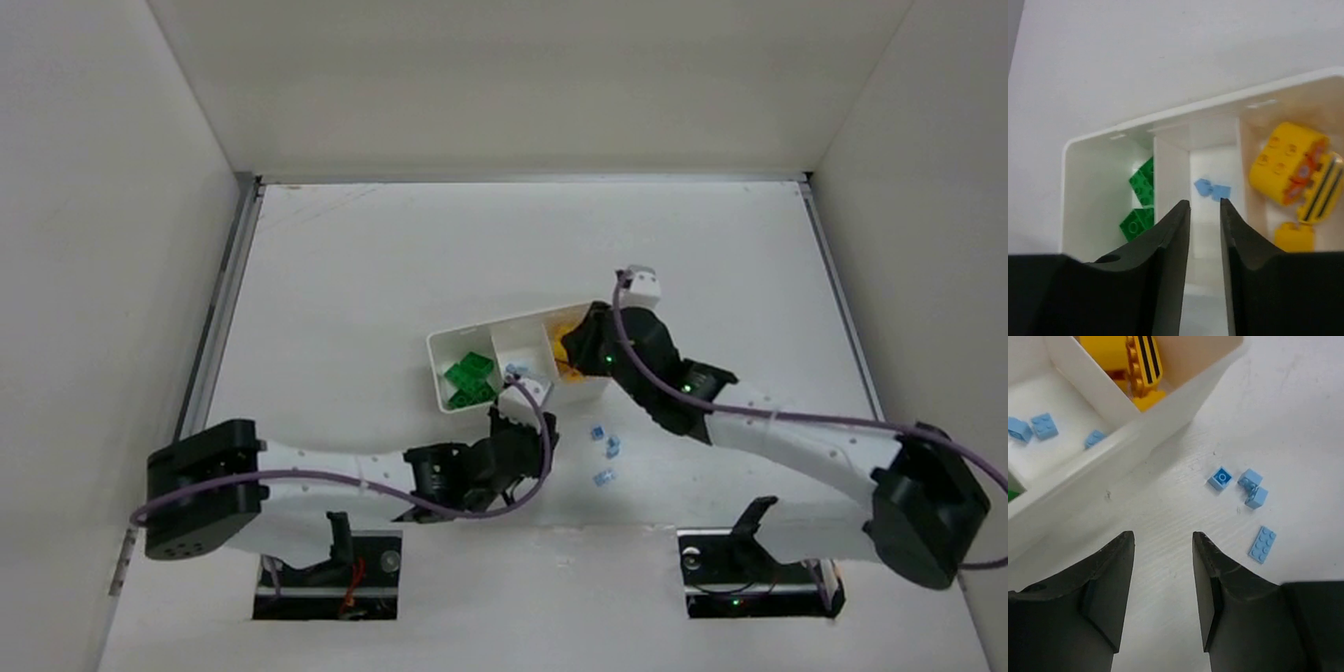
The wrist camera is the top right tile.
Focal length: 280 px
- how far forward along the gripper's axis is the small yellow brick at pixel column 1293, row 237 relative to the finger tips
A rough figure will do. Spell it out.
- Two centimetres.
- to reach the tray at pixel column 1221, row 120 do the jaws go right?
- Yep.
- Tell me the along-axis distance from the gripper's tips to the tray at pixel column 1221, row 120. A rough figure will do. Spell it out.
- Ten centimetres.
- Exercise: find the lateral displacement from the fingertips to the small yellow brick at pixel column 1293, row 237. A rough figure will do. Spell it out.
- Seven centimetres right.
